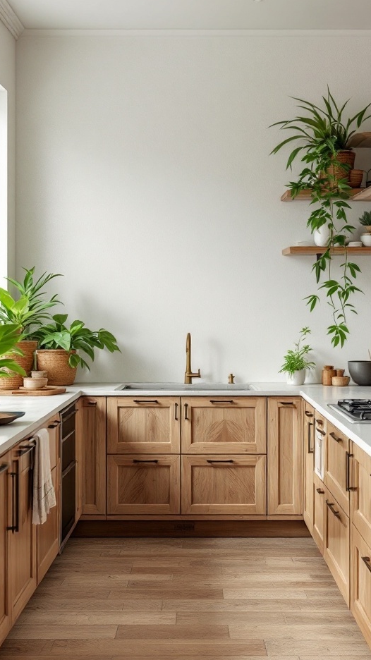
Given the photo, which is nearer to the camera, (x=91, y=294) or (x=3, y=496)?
(x=3, y=496)

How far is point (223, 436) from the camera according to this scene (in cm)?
377

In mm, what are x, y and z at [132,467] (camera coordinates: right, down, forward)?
(-306, 804, 3781)

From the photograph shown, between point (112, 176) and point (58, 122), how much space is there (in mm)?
501

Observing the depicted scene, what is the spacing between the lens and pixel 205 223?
13.9ft

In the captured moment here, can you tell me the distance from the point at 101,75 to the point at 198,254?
1.31 metres

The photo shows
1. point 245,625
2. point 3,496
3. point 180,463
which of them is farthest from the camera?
point 180,463

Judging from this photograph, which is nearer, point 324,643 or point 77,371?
point 324,643

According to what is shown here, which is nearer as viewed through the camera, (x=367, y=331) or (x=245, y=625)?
(x=245, y=625)

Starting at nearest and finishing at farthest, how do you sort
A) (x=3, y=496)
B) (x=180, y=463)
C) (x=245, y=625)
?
(x=3, y=496) < (x=245, y=625) < (x=180, y=463)

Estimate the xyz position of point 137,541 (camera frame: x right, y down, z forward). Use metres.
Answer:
(-0.28, 1.24, 3.79)

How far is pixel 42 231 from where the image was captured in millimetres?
4258

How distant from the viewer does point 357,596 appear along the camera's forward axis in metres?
2.42

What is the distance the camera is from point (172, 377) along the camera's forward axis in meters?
4.27

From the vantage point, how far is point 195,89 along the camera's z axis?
422 cm

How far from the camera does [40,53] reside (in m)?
4.21

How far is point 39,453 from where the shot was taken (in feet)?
8.83

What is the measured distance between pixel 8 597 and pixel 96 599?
685 mm

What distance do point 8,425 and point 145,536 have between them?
1582 millimetres

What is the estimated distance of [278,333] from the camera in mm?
4266

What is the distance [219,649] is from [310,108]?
324cm

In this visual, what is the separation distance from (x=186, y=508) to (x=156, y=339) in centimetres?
111

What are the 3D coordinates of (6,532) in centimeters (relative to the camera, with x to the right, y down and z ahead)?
(-65, 73, 234)
